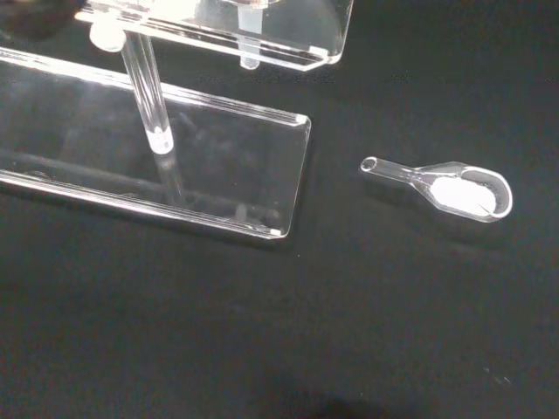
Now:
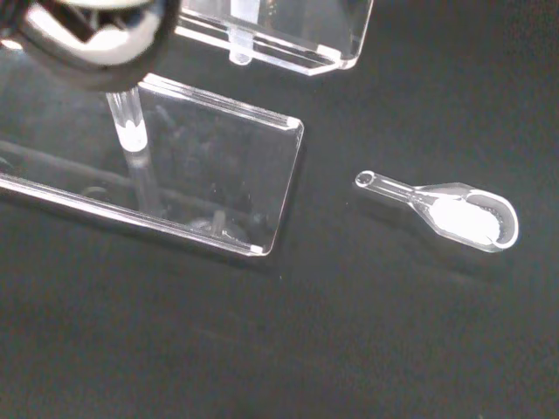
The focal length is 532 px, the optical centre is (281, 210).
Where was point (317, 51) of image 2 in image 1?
[309, 51]
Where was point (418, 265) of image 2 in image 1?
[422, 239]
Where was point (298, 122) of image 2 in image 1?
[305, 118]
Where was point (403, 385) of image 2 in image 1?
[415, 345]
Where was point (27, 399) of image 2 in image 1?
[86, 372]
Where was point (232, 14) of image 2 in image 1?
[240, 27]
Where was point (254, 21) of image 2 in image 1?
[258, 32]
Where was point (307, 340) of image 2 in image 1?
[325, 310]
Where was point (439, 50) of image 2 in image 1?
[431, 44]
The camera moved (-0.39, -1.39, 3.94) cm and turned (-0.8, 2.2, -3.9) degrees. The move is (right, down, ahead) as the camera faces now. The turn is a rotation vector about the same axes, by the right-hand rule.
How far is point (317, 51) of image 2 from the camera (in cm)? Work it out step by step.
Same point in image 1: (309, 51)
Lens distortion: small
Without the rotation = (309, 51) rotated by (0.8, -2.2, 3.9) degrees = (300, 45)
Disparity in x = 300 - 317 = -17 px
Pixels from centre = 300 - 281 = 19 px
Depth = (focal length · move right - pixels from centre · move ahead) / disparity = (532 · (-0.39) - 19 · 3.94) / (-17) = (-207.48 - 74.86) / (-17) = -282.34 / (-17) = 16.6 cm
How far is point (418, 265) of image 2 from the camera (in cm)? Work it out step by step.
Same point in image 1: (422, 239)
Lens distortion: small
Without the rotation = (422, 239) rotated by (0.8, -2.2, 3.9) degrees = (398, 240)
Disparity in y = 240 - 265 = -25 px
Pixels from centre = 240 - 210 = 30 px
Depth = (focal length · move down - pixels from centre · move ahead) / disparity = (532 · (-1.39) - 30 · 3.94) / (-25) = (-739.48 - 118.2) / (-25) = -857.68 / (-25) = 34.3 cm
